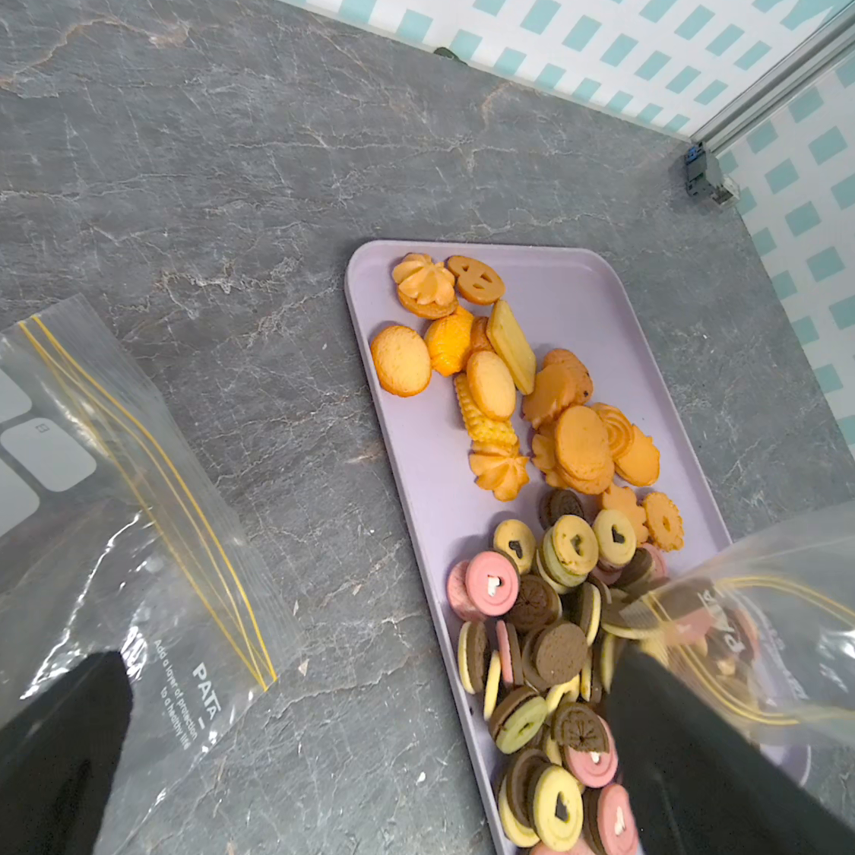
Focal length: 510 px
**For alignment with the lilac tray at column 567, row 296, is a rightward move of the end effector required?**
yes

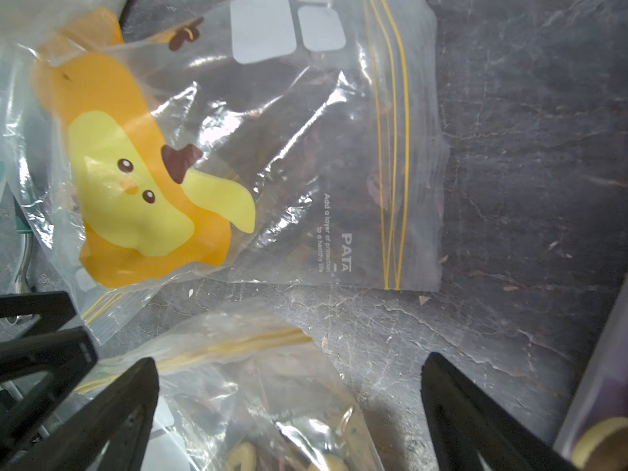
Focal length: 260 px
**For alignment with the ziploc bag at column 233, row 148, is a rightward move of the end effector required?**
no

